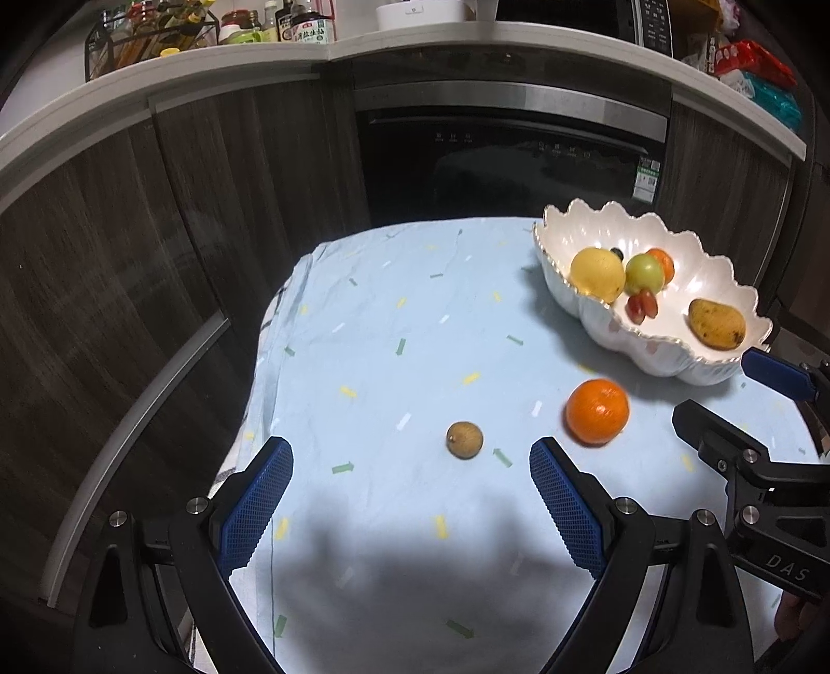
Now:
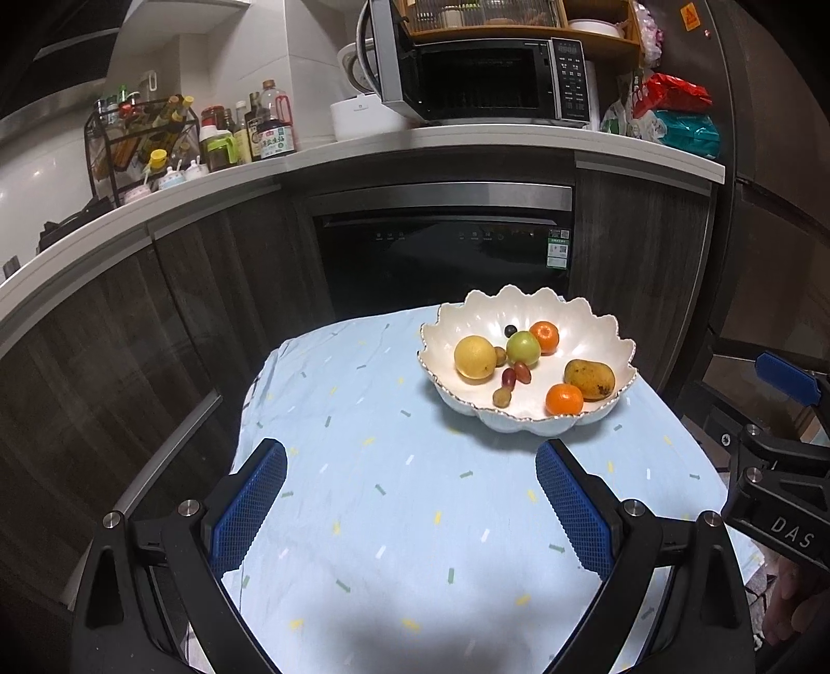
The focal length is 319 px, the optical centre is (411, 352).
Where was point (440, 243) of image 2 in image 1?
[514, 152]
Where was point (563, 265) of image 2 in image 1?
[649, 199]
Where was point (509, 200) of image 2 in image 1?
[599, 117]
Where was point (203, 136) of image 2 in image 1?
[223, 35]
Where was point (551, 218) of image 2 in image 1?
[642, 146]
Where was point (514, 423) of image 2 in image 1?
[687, 362]
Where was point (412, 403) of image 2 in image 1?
[519, 327]
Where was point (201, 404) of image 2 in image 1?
[202, 329]
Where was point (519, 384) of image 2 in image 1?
[646, 317]
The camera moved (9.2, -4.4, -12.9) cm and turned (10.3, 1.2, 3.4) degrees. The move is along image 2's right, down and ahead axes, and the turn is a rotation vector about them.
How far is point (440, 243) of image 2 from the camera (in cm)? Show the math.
Match in image 1: (514, 152)
Lens distortion: too large to triangulate
Estimated depth ~ 65.8 cm
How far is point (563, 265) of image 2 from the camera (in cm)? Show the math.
Match in image 1: (649, 199)
Lens distortion: too large to triangulate
Estimated depth ~ 59.0 cm
